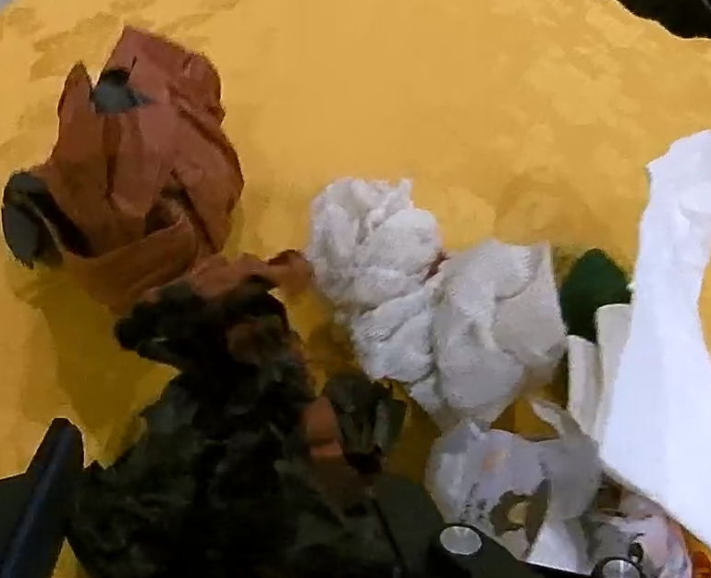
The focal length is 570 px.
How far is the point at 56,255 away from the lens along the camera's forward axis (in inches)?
6.32

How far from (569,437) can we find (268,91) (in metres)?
0.203

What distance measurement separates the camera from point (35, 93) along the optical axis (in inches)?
8.69

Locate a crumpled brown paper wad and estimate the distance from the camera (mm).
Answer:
(140, 166), 125 mm

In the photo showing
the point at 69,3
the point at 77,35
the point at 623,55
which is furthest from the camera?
the point at 623,55

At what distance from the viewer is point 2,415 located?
13.0cm

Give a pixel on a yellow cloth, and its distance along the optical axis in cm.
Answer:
(392, 75), 28.2 cm

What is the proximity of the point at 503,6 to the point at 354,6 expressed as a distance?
138 millimetres

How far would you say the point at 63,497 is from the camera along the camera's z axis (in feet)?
0.288

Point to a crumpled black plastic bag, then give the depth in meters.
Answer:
(236,499), 0.086 meters

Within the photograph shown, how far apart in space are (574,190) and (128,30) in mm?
201

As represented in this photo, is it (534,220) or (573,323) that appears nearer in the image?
(573,323)

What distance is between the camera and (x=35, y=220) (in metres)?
0.151

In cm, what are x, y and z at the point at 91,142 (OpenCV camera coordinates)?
(-6.2, -3.6, 12.4)

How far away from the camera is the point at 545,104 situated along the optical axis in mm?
302

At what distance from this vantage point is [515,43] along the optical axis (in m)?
0.351

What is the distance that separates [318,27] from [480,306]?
0.759 feet

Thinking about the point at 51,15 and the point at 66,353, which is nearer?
the point at 66,353

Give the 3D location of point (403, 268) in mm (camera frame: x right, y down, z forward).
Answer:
(13, -5, 151)

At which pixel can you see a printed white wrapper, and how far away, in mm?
(501, 482), 111 mm

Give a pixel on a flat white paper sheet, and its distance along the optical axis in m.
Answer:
[670, 335], 0.123 m

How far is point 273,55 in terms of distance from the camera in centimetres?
27.3
